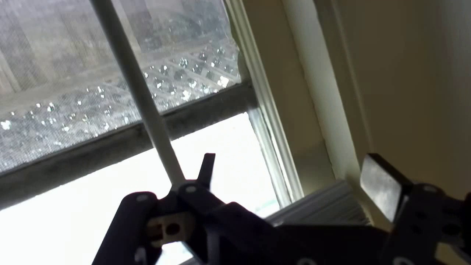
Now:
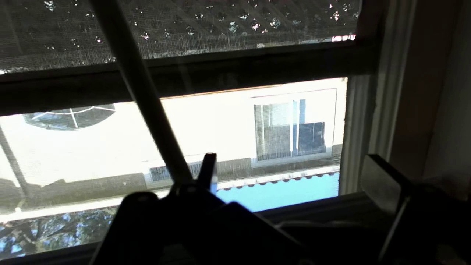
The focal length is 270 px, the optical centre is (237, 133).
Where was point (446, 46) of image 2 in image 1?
[299, 70]
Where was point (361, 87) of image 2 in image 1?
[259, 118]
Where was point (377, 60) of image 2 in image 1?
[256, 95]
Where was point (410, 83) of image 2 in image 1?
[283, 106]
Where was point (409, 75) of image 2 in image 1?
[280, 100]
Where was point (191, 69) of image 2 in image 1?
[91, 147]
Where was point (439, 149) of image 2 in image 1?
[333, 153]
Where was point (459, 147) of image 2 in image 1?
[341, 146]
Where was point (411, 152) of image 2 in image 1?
[314, 162]
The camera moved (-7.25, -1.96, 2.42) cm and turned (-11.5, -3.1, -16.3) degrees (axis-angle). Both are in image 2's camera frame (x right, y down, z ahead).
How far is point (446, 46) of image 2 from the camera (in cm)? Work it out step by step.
Match in image 1: (299, 70)
Lens distortion: small
With the camera's turn undone = (299, 70) rotated by (11.5, 3.1, 16.3) degrees = (344, 33)
Shift in x = 344 - 446 = -102 px
Pixels from centre = 344 - 237 = 107 px
Depth = (focal length * move right - pixels from centre * move ahead) / shift = (270 * (-7.25) - 107 * 2.42) / (-102) = (-1957.5 - 258.94) / (-102) = -2216.44 / (-102) = 21.7 cm
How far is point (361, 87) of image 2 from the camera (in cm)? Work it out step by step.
Match in image 1: (259, 118)
Lens distortion: small
With the camera's turn undone = (259, 118) rotated by (11.5, 3.1, 16.3) degrees = (286, 72)
Shift in x = 286 - 361 = -75 px
Pixels from centre = 286 - 237 = 49 px
Depth = (focal length * move right - pixels from centre * move ahead) / shift = (270 * (-7.25) - 49 * 2.42) / (-75) = (-1957.5 - 118.58) / (-75) = -2076.08 / (-75) = 27.7 cm
